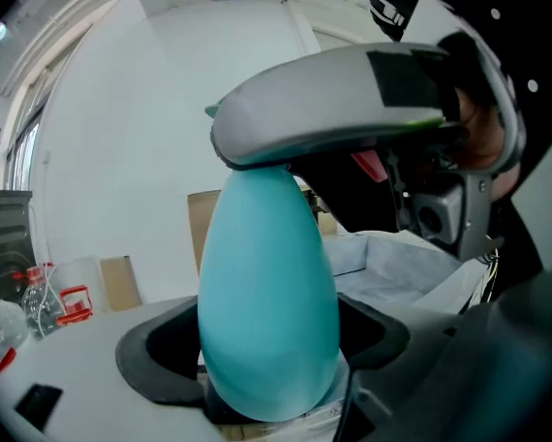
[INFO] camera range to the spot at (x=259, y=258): 7 centimetres.
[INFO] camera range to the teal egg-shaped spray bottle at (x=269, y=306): 6 centimetres.
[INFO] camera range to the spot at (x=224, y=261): 7 centimetres.
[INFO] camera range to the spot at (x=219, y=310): 6 centimetres.
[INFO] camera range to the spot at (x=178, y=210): 54 centimetres.
